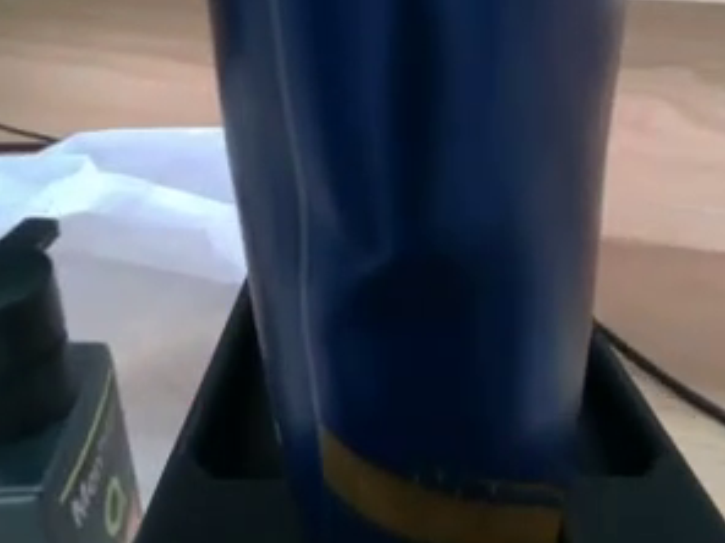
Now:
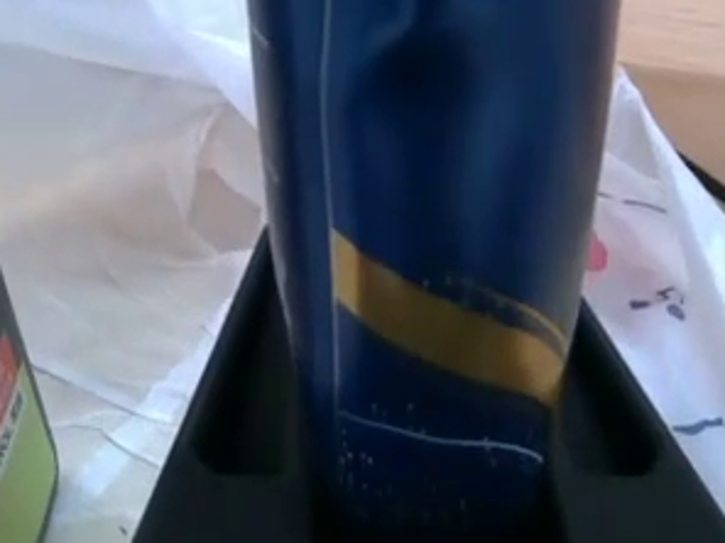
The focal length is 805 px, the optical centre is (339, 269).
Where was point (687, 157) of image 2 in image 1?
[610, 319]
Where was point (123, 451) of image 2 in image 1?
out of view
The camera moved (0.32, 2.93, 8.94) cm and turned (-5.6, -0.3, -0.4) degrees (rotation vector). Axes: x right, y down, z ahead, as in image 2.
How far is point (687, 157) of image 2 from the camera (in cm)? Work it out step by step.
In image 1: (610, 319)
Lens distortion: small
Corrected for the turn = (610, 319) rotated by (5.6, 0.3, 0.4) degrees = (614, 242)
Parallax in y = 242 − 157 = 85 px
Pixels from centre = 242 − 269 = -27 px
Depth = (focal length × move down − pixels from centre × move ahead) / parallax = (805 × 2.93 − (-27) × 8.94) / 85 = (2358.65 − (-241.38)) / 85 = 2600.03 / 85 = 30.6 cm
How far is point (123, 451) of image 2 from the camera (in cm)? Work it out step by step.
In image 1: out of view, so can't triangulate
Depth by eye ≈ 18.6 cm
